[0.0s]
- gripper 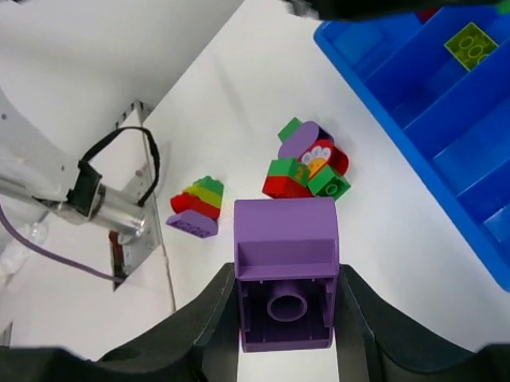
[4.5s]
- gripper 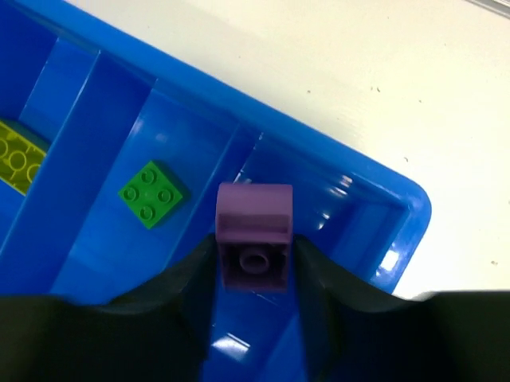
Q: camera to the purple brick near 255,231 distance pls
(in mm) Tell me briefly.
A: Roughly 129 mm from the viewpoint.
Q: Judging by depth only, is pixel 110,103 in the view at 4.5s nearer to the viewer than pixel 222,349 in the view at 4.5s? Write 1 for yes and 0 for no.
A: 1
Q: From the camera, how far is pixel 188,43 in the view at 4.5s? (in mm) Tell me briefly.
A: 219 mm, roughly.
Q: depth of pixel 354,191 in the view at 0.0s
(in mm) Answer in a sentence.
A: That's 445 mm.
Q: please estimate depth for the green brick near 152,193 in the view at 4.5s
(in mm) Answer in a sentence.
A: The camera is 197 mm from the green brick near 152,193 in the view at 4.5s.
